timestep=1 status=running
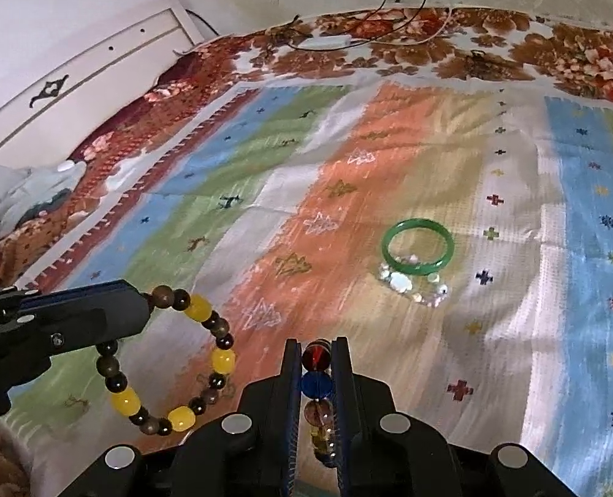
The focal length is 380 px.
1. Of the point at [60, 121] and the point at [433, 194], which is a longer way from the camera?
point at [60, 121]
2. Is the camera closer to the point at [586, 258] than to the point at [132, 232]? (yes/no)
Yes
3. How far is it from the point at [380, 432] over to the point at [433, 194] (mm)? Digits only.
386
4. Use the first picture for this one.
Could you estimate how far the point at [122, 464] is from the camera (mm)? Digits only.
61
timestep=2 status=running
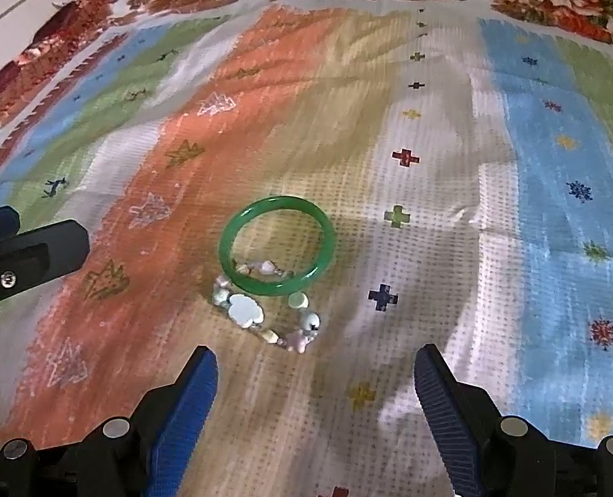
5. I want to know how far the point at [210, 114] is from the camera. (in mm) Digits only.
346
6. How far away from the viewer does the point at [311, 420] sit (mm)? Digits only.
176
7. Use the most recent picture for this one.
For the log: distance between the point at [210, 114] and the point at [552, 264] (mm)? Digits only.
320
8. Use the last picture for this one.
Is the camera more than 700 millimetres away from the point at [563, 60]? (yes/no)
No
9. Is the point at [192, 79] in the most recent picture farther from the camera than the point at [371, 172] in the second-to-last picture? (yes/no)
No
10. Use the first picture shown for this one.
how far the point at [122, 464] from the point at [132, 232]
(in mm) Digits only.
513
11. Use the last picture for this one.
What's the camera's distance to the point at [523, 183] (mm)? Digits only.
237
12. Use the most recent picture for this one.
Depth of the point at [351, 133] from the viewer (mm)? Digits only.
295
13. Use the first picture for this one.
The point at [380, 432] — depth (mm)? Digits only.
74
